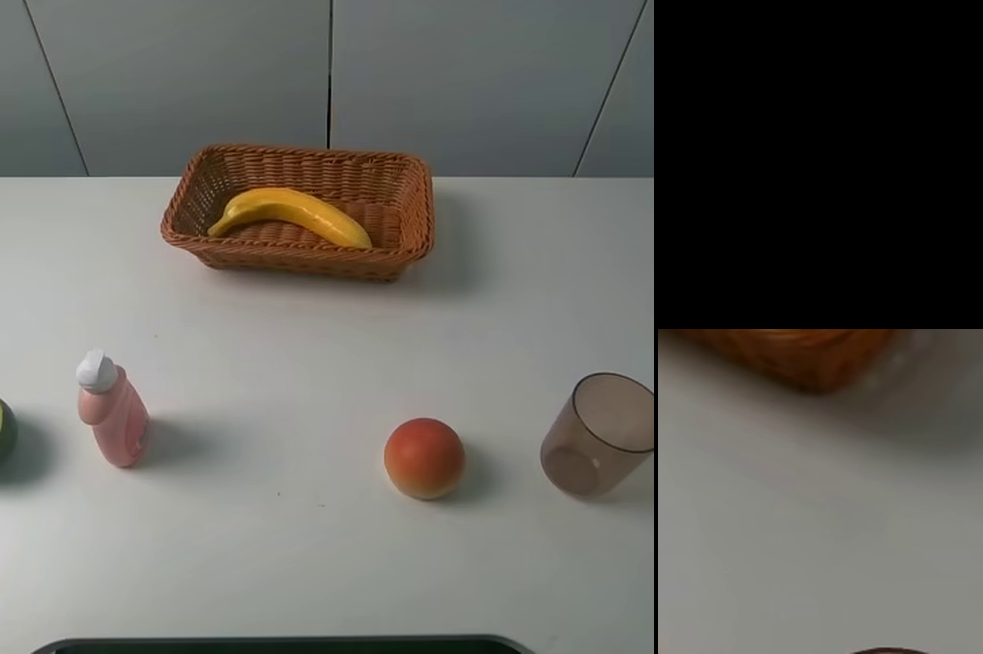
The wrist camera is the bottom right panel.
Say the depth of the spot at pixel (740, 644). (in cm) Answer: roughly 44 cm
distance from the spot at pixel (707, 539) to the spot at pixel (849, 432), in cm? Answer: roughly 10 cm
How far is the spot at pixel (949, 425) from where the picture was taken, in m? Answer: roughly 0.54 m
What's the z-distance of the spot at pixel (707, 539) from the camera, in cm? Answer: roughly 48 cm
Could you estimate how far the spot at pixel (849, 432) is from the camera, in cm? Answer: roughly 53 cm
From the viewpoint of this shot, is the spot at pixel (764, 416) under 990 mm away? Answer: yes
